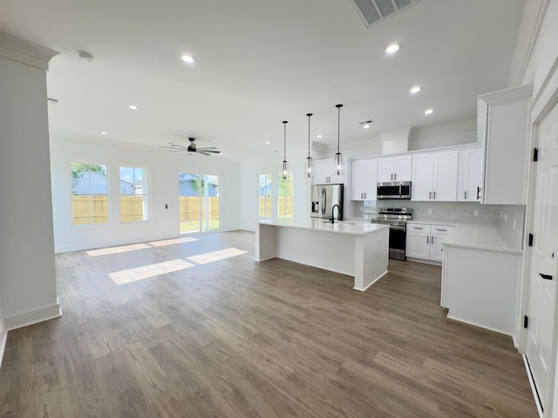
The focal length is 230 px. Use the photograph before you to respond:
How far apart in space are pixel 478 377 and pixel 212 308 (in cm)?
257

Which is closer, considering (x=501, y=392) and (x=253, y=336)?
(x=501, y=392)

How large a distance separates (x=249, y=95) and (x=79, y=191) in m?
5.55

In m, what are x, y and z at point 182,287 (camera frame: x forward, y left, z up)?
(3.51, 1.45, -1.19)

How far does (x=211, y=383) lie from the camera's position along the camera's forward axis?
1.72 metres

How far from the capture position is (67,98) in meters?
3.62

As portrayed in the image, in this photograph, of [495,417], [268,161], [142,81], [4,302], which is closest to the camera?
[495,417]

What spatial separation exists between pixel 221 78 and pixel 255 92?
1.81 feet

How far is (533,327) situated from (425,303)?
3.93ft

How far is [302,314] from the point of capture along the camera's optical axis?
2713mm

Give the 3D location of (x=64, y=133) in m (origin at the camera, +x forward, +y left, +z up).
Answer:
(5.58, 5.12, 1.80)

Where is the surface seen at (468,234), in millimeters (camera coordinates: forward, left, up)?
(3074, -2498, -339)

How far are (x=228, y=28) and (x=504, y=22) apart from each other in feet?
7.77

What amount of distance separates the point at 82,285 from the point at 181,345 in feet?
8.38

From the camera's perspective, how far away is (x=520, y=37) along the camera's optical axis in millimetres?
2113

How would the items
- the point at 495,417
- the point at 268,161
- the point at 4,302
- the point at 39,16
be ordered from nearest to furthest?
the point at 495,417
the point at 39,16
the point at 4,302
the point at 268,161

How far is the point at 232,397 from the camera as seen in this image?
1.60 m

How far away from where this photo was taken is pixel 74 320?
8.39ft

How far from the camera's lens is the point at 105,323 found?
251 centimetres

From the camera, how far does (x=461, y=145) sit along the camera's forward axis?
441cm

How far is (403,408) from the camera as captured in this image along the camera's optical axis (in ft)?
4.97

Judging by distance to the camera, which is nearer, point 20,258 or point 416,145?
point 20,258

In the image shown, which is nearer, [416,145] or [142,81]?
[142,81]
